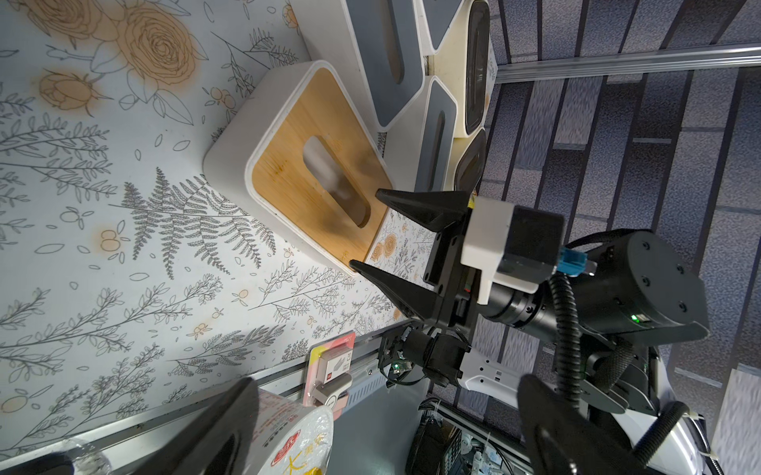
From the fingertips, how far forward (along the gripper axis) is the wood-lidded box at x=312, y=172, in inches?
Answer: About 6.7 in.
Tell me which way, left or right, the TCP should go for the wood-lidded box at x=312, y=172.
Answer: Going by the photo, left.
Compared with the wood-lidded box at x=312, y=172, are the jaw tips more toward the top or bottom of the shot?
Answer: The jaw tips are closer to the bottom edge than the wood-lidded box at x=312, y=172.
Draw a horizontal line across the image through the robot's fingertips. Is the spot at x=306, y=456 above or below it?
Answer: In the image, the spot at x=306, y=456 is below the robot's fingertips.
